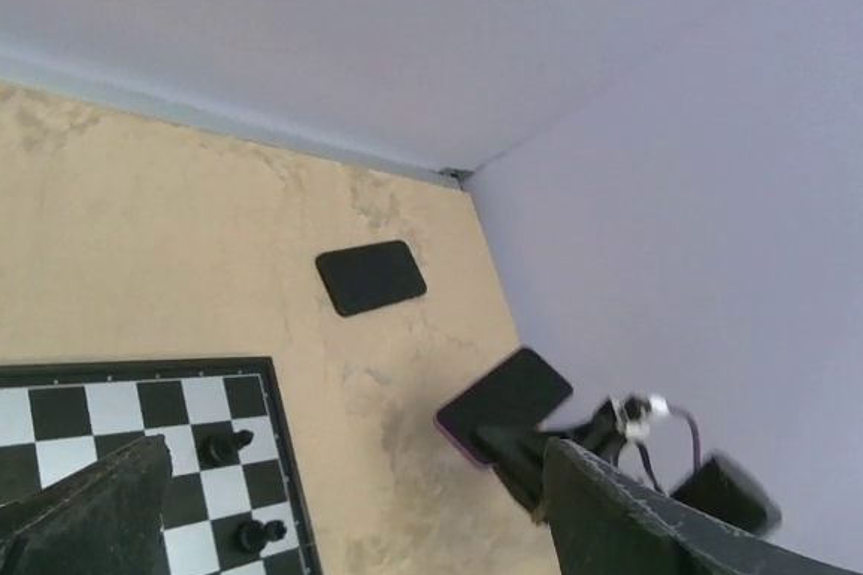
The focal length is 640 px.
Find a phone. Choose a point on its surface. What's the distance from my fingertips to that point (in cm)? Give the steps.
Where the fingertips would meet: at (355, 451), depth ≈ 14.8 cm
Phone: at (369, 274), depth ≈ 69.8 cm
Ahead = object depth - fingertip depth = 69.8 - 14.8 = 55.0 cm
Right of the fingertips ≈ -1.5 cm
Down from the fingertips ≈ -10.2 cm
Total distance = sqrt(ahead^2 + right^2 + down^2) = sqrt(55.0^2 + (-1.5)^2 + (-10.2)^2) = 56.0 cm
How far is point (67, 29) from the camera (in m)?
0.496
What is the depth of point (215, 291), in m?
0.556
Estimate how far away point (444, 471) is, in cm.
68.0
